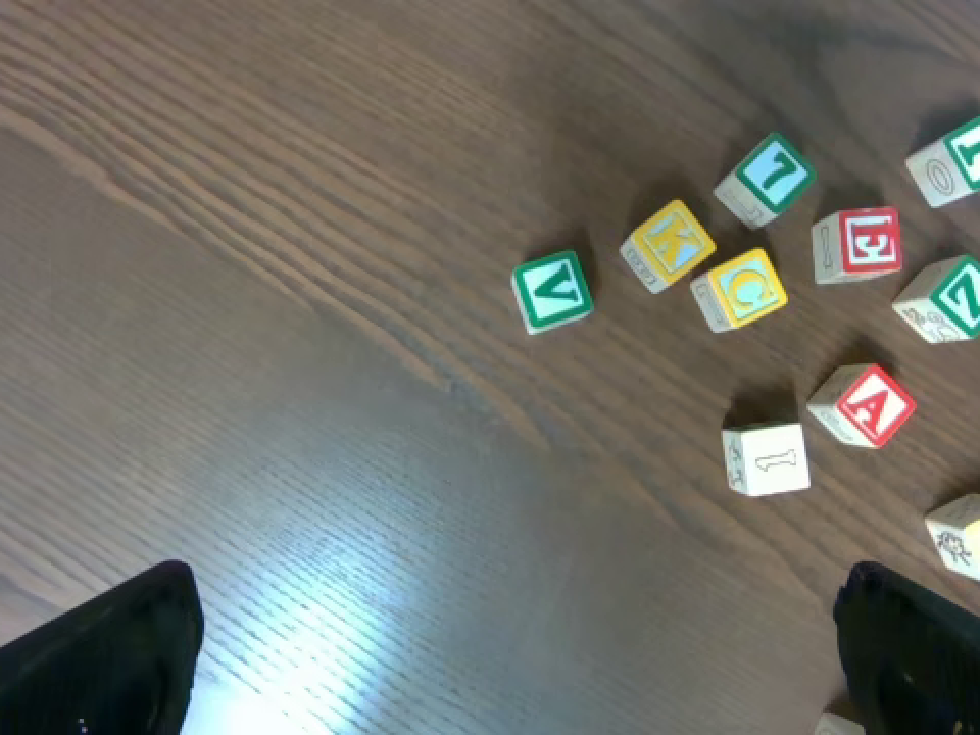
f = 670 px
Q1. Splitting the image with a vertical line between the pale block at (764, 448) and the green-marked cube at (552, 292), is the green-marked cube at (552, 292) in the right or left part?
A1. left

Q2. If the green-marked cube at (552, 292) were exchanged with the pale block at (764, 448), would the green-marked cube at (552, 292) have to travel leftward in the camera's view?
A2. no

